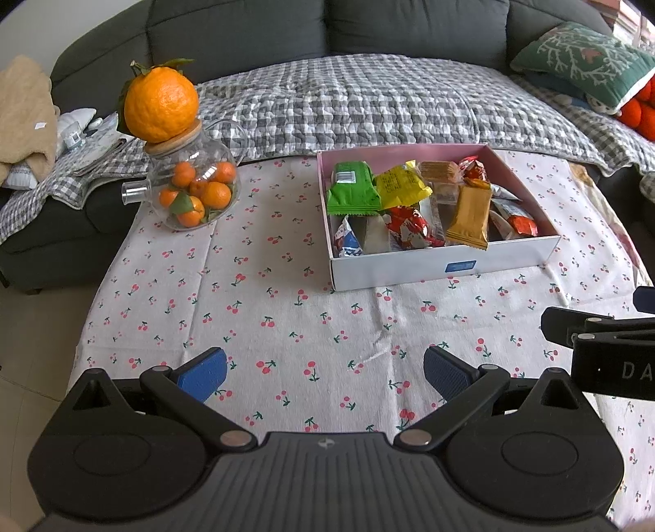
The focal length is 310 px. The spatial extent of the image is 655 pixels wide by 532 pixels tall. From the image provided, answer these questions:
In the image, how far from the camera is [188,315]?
296 millimetres

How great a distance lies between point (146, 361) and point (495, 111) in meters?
0.621

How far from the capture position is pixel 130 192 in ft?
1.034

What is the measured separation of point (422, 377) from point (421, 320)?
5.3 cm

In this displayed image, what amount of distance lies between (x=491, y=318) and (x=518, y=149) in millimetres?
336

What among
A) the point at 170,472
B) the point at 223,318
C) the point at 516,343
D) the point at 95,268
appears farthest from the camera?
the point at 95,268

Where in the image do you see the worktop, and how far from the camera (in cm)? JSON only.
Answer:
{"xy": [245, 311], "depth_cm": 29.2}

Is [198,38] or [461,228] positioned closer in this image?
[461,228]

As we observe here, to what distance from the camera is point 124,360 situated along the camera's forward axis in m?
0.266

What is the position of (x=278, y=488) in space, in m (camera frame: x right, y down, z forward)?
(-0.008, 0.038, 0.045)

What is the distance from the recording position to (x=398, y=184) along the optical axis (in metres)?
0.307

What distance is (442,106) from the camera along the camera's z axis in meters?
0.407

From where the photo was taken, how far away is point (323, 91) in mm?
440

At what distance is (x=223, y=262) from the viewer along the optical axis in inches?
13.27

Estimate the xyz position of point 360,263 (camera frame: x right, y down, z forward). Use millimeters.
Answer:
(31, -12, 258)

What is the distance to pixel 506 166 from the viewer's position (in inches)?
12.84

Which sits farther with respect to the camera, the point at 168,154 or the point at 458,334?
the point at 168,154

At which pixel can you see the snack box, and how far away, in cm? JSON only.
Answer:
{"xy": [442, 268], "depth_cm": 27.0}

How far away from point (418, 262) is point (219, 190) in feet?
0.880
